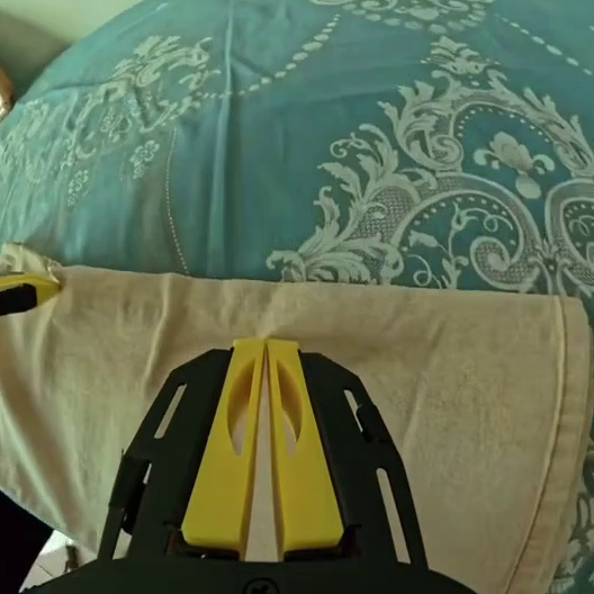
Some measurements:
Prompt: Any idea how far the surface at (389, 415) is from the surface at (532, 275)?
Response: The distance is about 132 millimetres.

Prompt: Estimate how far from the lens the surface at (532, 275) is.
Response: Depth: 180 millimetres.

Prompt: i need the depth for the surface at (509, 138)
Response: Somewhere near 211 millimetres.

Prompt: Please report the distance between the lens and the surface at (495, 190).
Response: About 202 millimetres from the camera.

